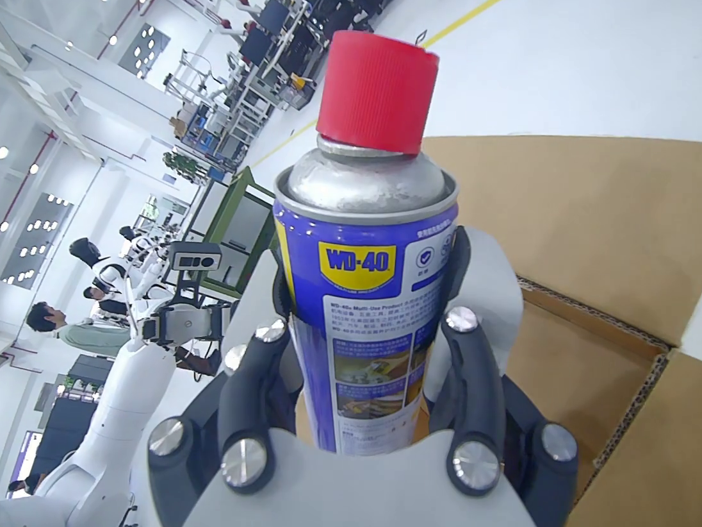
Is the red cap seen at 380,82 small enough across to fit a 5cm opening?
yes
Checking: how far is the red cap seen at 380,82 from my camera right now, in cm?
It's roughly 7.9cm from the lens.
